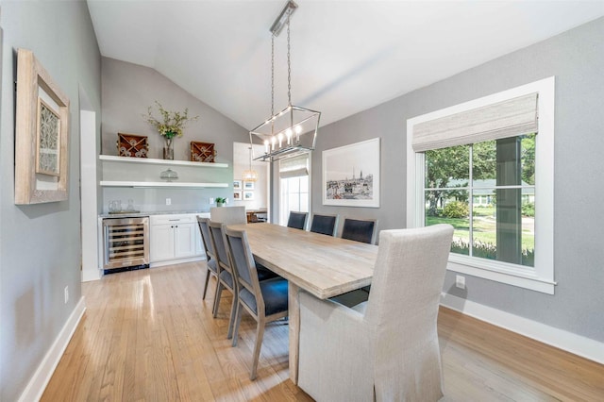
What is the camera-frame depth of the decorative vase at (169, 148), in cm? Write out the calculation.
Edge pixels: (168, 139), (168, 159)
True span parallel to the image plane ≈ 38.2 cm
Span in pixels = 159 − 139 = 20 px
Focal length ≈ 250 px
Depth = focal length × true span ÷ span in pixels = 250 × 38.2 ÷ 20 = 477.5 cm
